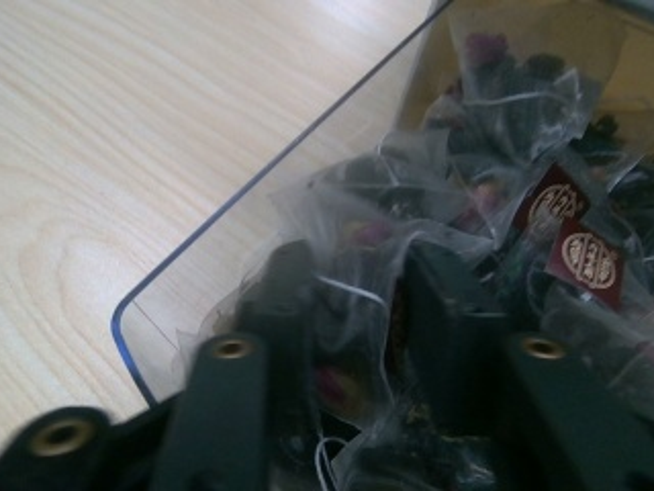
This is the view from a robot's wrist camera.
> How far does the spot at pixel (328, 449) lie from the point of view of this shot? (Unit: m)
0.080 m
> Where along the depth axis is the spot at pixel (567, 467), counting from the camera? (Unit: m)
0.047 m
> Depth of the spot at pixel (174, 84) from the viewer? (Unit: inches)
8.8 in
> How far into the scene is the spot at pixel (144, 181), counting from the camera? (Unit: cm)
18.3 cm
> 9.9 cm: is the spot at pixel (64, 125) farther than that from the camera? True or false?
true
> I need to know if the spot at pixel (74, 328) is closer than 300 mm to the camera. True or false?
true
